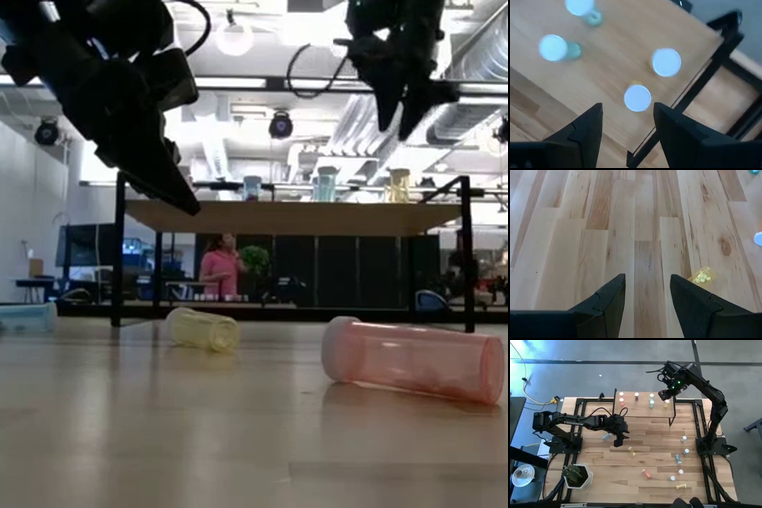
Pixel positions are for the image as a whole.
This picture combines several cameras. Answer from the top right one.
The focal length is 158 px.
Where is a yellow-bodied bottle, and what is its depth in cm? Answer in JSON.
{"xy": [638, 98], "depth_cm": 15.2}
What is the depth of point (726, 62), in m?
0.316
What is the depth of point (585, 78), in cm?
21.8
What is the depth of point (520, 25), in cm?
21.7
